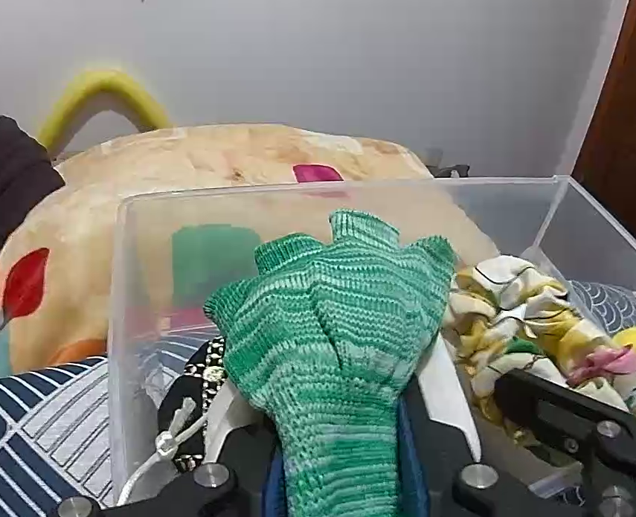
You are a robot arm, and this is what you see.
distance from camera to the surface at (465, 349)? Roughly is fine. 0.16 m
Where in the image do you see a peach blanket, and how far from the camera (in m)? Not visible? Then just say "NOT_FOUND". (229, 159), 0.69 m
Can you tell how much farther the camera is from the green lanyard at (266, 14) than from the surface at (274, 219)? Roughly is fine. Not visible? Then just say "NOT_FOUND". NOT_FOUND
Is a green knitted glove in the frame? yes
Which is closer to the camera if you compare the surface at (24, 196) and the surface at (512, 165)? the surface at (24, 196)
